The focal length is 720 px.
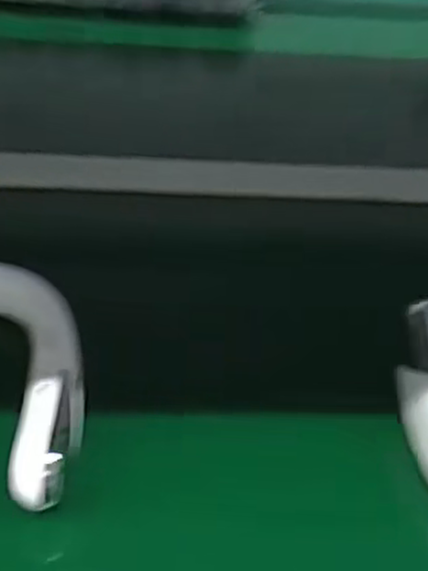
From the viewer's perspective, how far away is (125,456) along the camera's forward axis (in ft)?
2.59

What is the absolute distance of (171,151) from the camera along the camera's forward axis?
4.096 ft

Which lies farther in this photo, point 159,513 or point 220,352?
point 220,352

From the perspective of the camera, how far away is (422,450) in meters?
0.48

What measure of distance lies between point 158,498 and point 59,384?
39.0 cm

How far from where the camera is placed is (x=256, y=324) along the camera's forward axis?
4.762 ft

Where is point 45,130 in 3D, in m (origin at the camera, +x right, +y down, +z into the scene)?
(-0.279, -0.252, 1.206)

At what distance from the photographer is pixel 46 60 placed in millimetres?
1142

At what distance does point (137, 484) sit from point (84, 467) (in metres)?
0.06

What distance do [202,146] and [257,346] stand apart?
1.403ft

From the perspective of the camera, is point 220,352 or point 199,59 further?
point 220,352

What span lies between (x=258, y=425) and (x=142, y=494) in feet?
0.51

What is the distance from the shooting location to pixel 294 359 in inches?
57.23

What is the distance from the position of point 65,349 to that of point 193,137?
2.662 ft

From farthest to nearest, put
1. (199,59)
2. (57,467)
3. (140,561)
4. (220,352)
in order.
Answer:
(220,352) > (199,59) > (140,561) > (57,467)

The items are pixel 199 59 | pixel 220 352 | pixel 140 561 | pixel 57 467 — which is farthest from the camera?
pixel 220 352

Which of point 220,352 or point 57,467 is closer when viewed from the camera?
point 57,467

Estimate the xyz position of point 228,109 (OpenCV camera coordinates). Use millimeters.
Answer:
(22, -280, 1206)

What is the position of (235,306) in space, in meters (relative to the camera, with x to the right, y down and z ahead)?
(0.043, 0.046, 1.463)

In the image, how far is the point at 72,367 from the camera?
1.568 feet

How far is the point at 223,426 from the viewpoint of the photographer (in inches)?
32.68

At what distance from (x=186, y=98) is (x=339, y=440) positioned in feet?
2.10

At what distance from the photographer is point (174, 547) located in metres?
0.77
